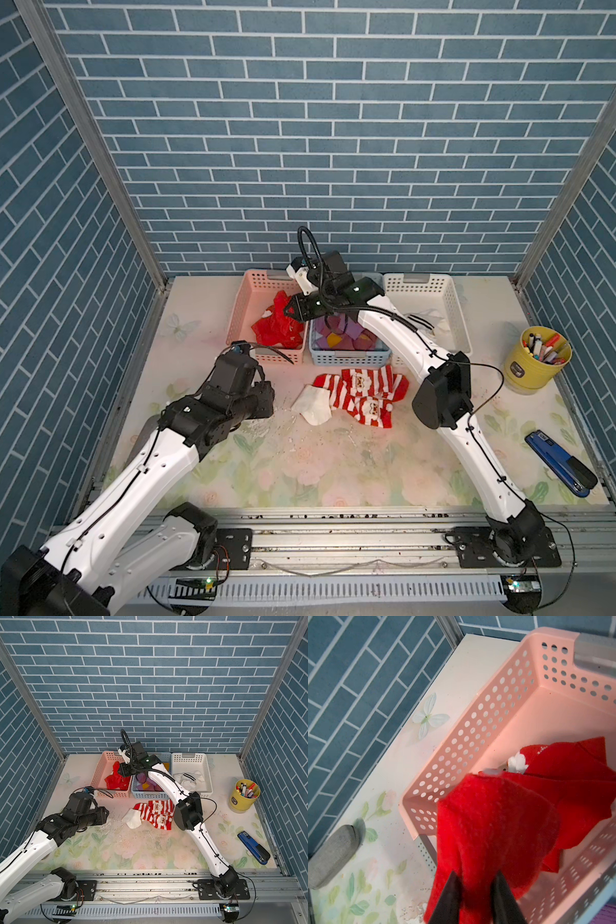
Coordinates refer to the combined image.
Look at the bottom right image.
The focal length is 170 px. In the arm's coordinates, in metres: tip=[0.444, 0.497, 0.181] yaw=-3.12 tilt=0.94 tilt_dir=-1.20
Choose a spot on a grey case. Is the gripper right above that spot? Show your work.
Grey case: pixel (331, 859)
Going straight down, the gripper lands at: (471, 874)
Error right in the image ≈ -0.389 m
Error up in the image ≈ -0.002 m
Image right, in the arm's axes = (cos(yaw), sin(yaw)) = (cos(-3.12), sin(-3.12)) = (-1.000, -0.022)
Image up, in the arm's axes = (-sin(yaw), cos(yaw)) = (0.022, -1.000)
Move = error right × image right + error up × image up = -0.389 × (-1.000, -0.022) + (-0.002) × (0.022, -1.000) = (0.389, 0.011) m
New position = tip + move = (0.444, 0.497) + (0.389, 0.011) = (0.833, 0.508) m
Distance to move = √(0.389² + 0.011²) = 0.389 m
Lined up (within 0.02 m)? 0.389 ≥ 0.02, so no
